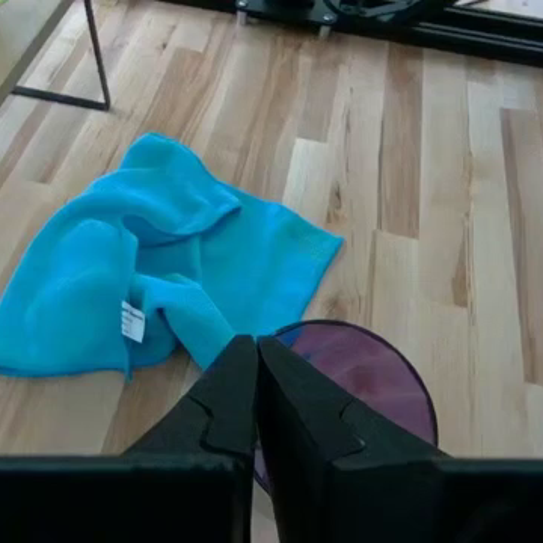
claw tip to the blue cloth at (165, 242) distance ... 0.315 m
